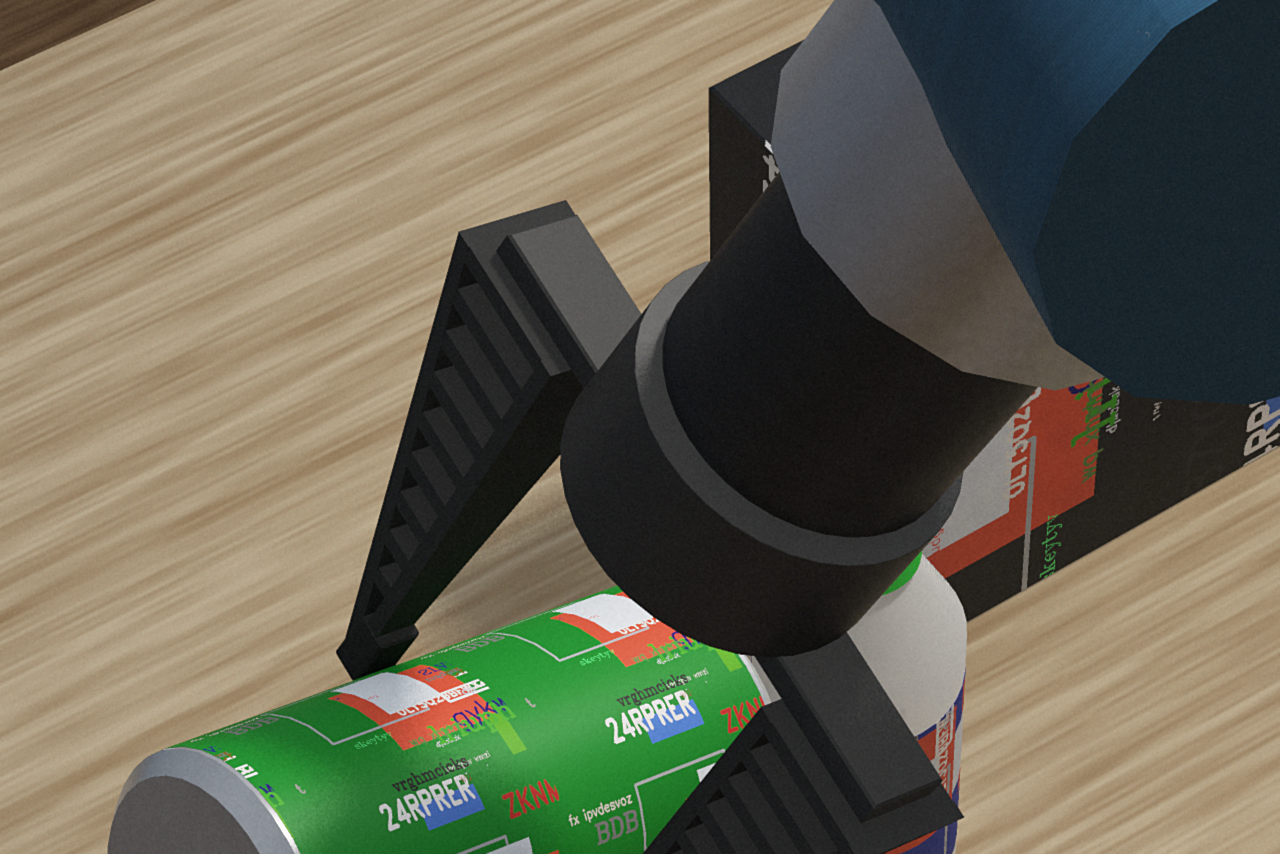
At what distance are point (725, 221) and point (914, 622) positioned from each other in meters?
0.119

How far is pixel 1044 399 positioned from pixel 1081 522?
2.57 inches

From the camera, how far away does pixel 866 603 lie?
86.2 cm

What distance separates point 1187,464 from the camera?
1407 mm

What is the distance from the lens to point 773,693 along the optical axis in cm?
125.9

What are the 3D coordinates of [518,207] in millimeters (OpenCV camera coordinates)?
(-36, -66, 1498)

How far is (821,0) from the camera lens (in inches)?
61.14

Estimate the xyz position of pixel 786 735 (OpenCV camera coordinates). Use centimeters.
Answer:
(2.5, 5.3, 86.4)

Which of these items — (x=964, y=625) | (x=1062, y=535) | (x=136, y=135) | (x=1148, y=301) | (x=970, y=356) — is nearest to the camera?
(x=1148, y=301)

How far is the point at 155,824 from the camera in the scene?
0.930 metres

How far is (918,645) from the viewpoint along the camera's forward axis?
1245 mm

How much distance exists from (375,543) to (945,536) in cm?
42.6

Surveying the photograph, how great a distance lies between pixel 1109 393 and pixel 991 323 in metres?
0.585

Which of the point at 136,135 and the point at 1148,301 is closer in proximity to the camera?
the point at 1148,301

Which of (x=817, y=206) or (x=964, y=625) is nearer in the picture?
(x=817, y=206)

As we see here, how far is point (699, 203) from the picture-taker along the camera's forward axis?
4.914 feet

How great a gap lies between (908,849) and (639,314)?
1.401ft

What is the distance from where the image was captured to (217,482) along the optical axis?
1.430 metres

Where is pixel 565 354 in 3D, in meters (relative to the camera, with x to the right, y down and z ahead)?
(-0.013, -0.013, 0.888)

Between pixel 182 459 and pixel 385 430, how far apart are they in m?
0.059

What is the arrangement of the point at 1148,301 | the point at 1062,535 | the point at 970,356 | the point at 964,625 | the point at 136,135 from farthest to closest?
the point at 136,135 > the point at 1062,535 > the point at 964,625 > the point at 970,356 > the point at 1148,301

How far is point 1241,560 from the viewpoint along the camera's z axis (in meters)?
1.405

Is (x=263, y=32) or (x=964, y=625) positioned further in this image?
(x=263, y=32)
